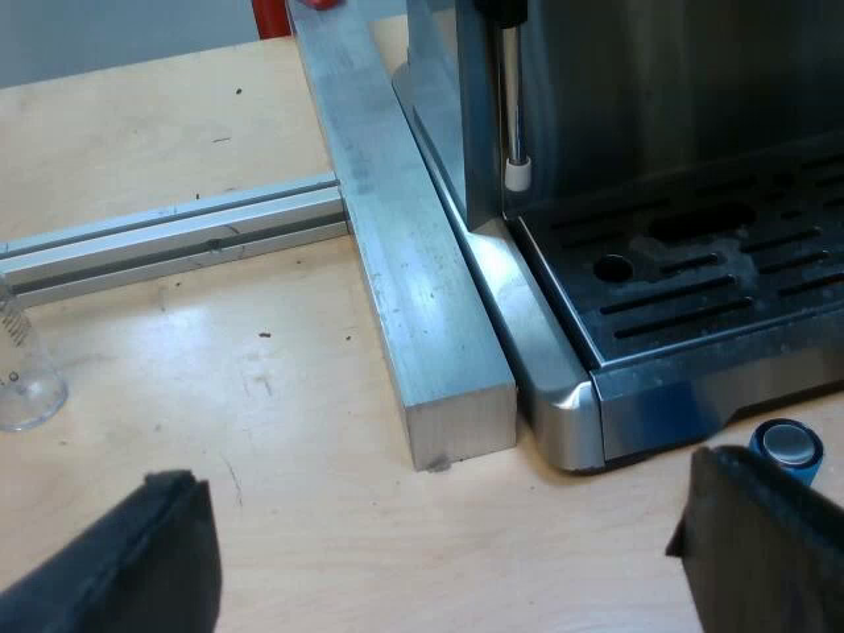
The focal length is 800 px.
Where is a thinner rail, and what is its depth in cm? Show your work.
Pixel: (186, 236)
Opposite edges: (165, 211), (179, 272)
Apparent span = √((179 − 165)² + (272 − 211)²) = 63 px
Real span ≈ 3.9 cm
Distance = focal length × real span ÷ apparent span = 800 × 3.9 ÷ 63 = 49.5 cm
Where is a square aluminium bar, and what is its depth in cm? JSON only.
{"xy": [396, 252], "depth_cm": 41.8}
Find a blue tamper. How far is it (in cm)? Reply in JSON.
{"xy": [789, 450], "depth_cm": 29.8}
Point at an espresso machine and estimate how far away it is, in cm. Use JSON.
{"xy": [686, 303], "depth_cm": 36.8}
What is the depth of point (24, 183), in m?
0.58
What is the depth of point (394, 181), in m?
0.46
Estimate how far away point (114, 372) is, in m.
0.45
